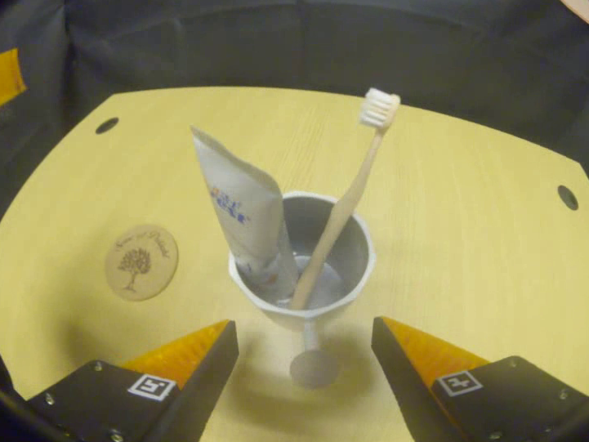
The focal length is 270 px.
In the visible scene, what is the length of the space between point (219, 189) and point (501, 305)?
27.8 cm

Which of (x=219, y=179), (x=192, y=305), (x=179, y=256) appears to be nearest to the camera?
(x=219, y=179)

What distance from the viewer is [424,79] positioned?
0.375m

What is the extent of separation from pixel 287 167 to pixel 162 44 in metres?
0.553

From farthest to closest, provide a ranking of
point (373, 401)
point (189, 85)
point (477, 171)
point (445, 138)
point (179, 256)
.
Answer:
1. point (189, 85)
2. point (445, 138)
3. point (477, 171)
4. point (179, 256)
5. point (373, 401)

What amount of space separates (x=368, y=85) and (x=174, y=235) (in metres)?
0.448

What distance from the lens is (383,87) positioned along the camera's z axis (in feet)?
1.386

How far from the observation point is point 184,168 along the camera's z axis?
30.2cm

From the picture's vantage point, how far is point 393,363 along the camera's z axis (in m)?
0.106

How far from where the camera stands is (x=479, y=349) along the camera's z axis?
0.169 meters

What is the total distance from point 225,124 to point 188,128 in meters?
0.060

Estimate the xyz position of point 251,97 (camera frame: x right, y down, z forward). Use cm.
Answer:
(-7.6, -23.6, 39.5)

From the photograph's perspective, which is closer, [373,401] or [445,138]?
[373,401]

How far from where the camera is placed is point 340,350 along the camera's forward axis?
187 mm

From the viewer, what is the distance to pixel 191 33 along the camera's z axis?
0.411 metres

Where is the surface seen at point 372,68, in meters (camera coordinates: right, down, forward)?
(0.143, -0.322, 0.394)

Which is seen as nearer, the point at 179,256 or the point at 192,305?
the point at 192,305

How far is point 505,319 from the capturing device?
18.1cm

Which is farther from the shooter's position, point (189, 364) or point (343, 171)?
point (343, 171)

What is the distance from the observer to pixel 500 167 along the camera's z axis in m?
0.294

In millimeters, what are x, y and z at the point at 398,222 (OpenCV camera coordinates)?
(106, 2, 253)

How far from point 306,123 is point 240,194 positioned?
293 mm

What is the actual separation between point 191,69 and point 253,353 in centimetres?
65.8
